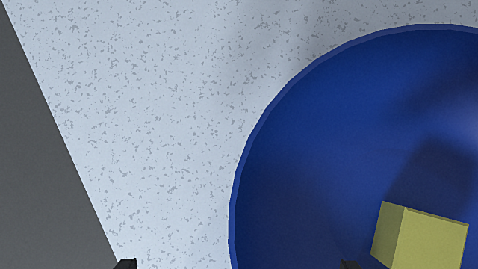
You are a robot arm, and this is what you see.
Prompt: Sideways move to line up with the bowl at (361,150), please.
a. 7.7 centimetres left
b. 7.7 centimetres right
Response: b

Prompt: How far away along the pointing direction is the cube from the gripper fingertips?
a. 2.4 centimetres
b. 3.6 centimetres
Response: a

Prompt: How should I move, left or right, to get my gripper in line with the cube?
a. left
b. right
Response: b

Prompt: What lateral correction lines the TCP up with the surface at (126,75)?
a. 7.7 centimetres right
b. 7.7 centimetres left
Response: b

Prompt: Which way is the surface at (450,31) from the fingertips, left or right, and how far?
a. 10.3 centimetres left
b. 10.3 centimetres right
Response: b

